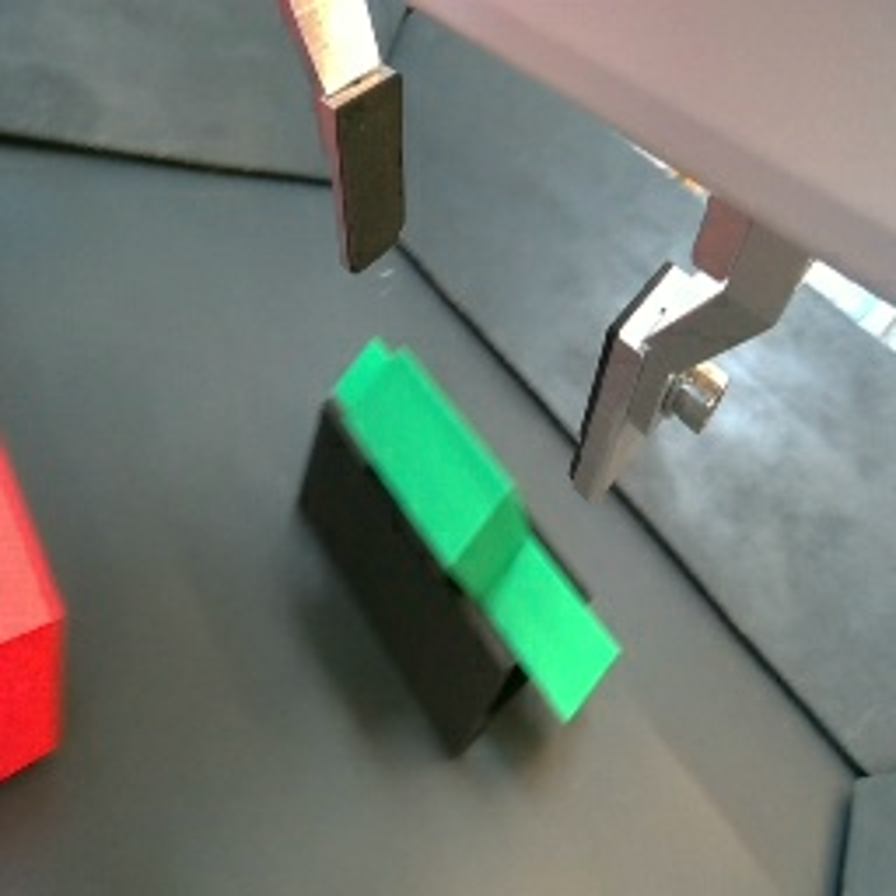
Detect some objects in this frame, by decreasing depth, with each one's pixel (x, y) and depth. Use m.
1. green plastic block: [537, 610], 0.226 m
2. black plastic holder: [435, 635], 0.220 m
3. green plastic block: [439, 470], 0.192 m

